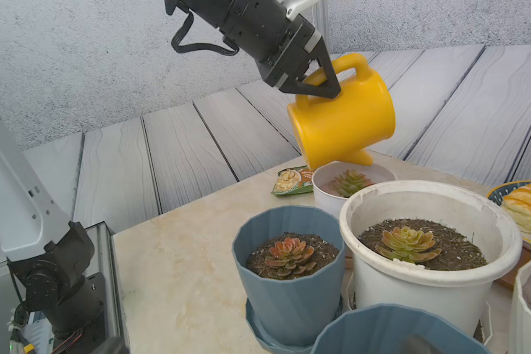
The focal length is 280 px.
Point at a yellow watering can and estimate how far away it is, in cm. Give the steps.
Location: (338, 125)
Edge pixels: (294, 132), (390, 98)
Apparent size = √((390 - 294)² + (132 - 98)²) = 102 px
Real size ≈ 12.3 cm
Distance = focal length × real size / apparent size = 280 × 12.3 / 102 = 33.8 cm
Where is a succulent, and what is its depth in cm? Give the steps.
Location: (290, 253)
Edge pixels: (265, 261), (313, 251)
Apparent size = √((313 - 265)² + (261 - 251)²) = 49 px
Real size ≈ 5.9 cm
Distance = focal length × real size / apparent size = 280 × 5.9 / 49 = 33.7 cm
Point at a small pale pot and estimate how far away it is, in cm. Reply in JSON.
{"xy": [447, 293], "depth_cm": 23.6}
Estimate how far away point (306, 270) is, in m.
0.326
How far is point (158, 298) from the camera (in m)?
0.450
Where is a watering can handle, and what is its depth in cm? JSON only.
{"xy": [354, 62], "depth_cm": 33.7}
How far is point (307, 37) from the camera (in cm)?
27.6
